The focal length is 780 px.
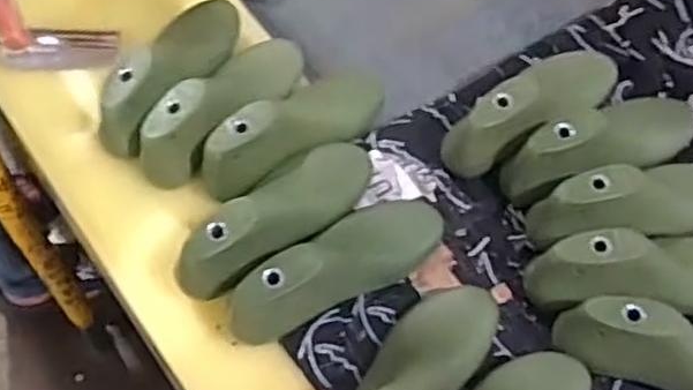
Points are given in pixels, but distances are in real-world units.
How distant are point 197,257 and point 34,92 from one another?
0.994 feet

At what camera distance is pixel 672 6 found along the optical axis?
923 millimetres

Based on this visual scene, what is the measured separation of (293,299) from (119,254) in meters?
0.198

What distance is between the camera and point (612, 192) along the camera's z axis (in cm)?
66.4

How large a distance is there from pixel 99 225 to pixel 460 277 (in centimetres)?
33.2

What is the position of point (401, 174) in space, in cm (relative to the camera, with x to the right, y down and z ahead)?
(5.1, -1.6, 74.6)

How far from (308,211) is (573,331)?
0.244 meters

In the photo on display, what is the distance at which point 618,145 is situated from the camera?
739 mm

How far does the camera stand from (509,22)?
95.2 centimetres

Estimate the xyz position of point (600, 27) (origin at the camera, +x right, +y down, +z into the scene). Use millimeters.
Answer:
(275, -178, 886)

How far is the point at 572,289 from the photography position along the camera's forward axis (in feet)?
2.114

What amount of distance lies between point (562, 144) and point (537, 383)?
21.3 centimetres

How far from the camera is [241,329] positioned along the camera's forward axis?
61.2 cm

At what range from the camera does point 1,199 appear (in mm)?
936

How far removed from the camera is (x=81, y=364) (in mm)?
1368

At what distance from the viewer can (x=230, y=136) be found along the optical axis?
675 millimetres

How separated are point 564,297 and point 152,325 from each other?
35.2cm

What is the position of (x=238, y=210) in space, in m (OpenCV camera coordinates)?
(-0.088, 0.015, 0.620)
